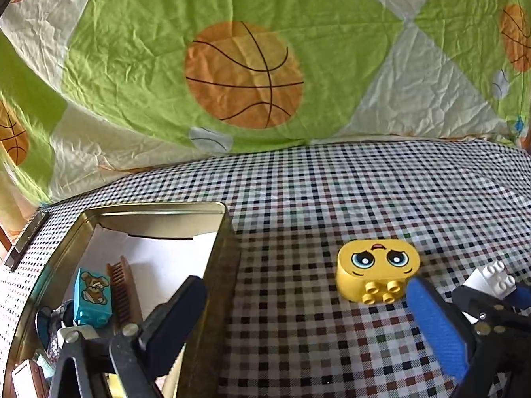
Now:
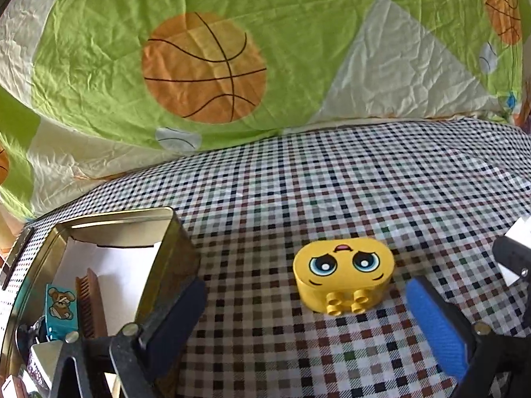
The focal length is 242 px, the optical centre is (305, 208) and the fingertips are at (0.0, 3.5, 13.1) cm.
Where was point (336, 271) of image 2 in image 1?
[374, 265]
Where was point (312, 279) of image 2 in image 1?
[354, 270]
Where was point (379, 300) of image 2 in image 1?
[404, 293]
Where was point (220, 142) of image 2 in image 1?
[251, 147]
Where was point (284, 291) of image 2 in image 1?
[323, 283]
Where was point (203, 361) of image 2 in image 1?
[247, 345]
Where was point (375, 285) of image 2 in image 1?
[405, 277]
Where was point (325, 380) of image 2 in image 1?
[361, 359]
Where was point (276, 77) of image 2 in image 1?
[311, 91]
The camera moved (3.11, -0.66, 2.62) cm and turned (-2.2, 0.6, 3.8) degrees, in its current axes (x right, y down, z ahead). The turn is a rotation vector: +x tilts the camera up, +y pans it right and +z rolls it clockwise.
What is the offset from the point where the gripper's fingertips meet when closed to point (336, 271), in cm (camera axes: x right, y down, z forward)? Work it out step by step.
Match in image 1: (374, 265)
Lens distortion: too large to triangulate
Estimated depth ≈ 13.9 cm
Right of the camera = (x − centre x) × depth ÷ focal length = (336 − 305) × 13.9 ÷ 242 = 1.8 cm
Down from the camera = (y − centre y) × depth ÷ focal length = (271 − 208) × 13.9 ÷ 242 = 3.6 cm
Offset = (right, down, depth) − fingertips = (1.8, 3.6, 13.9) − (0.0, 3.5, 13.1) = (1.8, 0.1, 0.8) cm
Between the fingers? maybe
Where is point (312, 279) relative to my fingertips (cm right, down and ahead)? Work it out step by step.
Match in image 1: (354, 270)
Lens distortion: small
Without the rotation = (354, 270) rotated by (2.2, -0.6, -3.8) degrees = (355, 257)
Parallax in x = 355 − 312 = 43 px
Pixels from centre = 355 − 305 = 50 px
Depth = (focal length × move right − pixels from centre × move ahead) ÷ parallax = (242 × 3.11 − 50 × 2.62) ÷ 43 = (752.62 − 131) ÷ 43 = 621.62 ÷ 43 = 14.5 cm
Right of the camera = (x − centre x) × depth ÷ focal length = (312 − 305) × 14.5 ÷ 242 = 0.4 cm
Down from the camera = (y − centre y) × depth ÷ focal length = (279 − 208) × 14.5 ÷ 242 = 4.3 cm
Offset = (right, down, depth) − fingertips = (0.4, 4.3, 14.5) − (0.0, 3.5, 13.1) = (0.4, 0.8, 1.4) cm
Between the fingers? maybe
